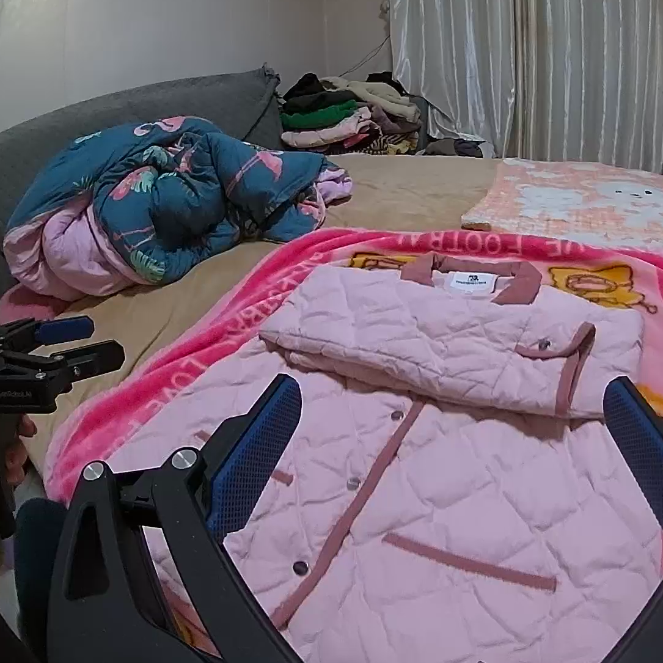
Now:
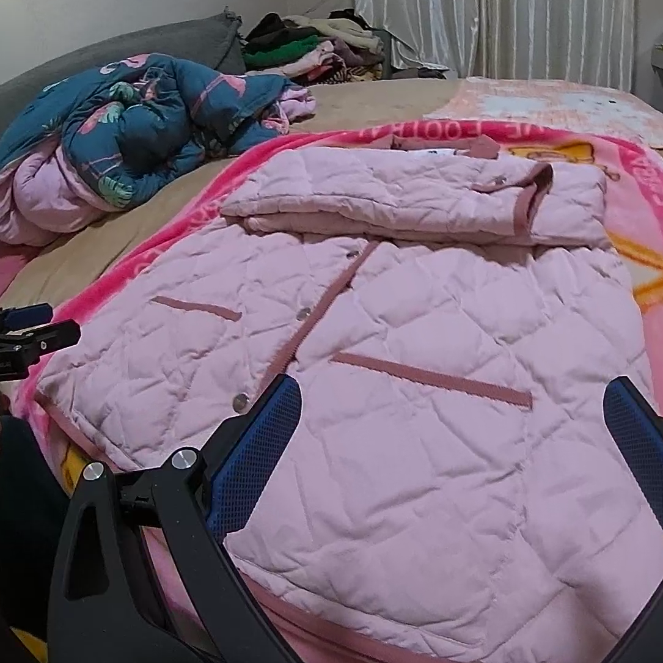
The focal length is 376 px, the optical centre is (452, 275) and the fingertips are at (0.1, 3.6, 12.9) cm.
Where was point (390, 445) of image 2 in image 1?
[438, 623]
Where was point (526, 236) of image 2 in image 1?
[565, 413]
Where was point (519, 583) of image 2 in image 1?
out of view
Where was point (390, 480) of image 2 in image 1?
[438, 650]
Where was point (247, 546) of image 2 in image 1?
out of view
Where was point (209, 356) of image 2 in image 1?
[267, 520]
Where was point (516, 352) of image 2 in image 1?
[547, 539]
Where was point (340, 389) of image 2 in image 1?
[394, 573]
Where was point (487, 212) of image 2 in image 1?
[530, 394]
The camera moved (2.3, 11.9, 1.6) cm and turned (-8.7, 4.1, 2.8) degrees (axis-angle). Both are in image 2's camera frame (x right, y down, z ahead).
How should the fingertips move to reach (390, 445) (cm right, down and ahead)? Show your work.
Same point in image 1: (438, 623)
Lens distortion: too large to triangulate
Estimated depth ≈ 19.5 cm
Right of the camera ≈ -3.5 cm
Down from the camera ≈ 9.6 cm
From the fingertips = (right, down, depth) − fingertips = (-3.5, 9.6, 19.5) − (0.1, 3.6, 12.9) = (-3.6, 6.0, 6.6) cm
Between the fingers? no
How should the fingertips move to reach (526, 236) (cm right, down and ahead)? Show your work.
Same point in image 1: (565, 413)
Lens distortion: too large to triangulate
Estimated depth ≈ 36.4 cm
Right of the camera = (x − centre x) × depth ÷ focal length = (526 − 452) × 36.4 ÷ 376 = 7.2 cm
Down from the camera = (y − centre y) × depth ÷ focal length = (236 − 275) × 36.4 ÷ 376 = -3.8 cm
From the fingertips = (right, down, depth) − fingertips = (7.2, -3.8, 36.4) − (0.1, 3.6, 12.9) = (7.1, -7.4, 23.5) cm
Between the fingers? no
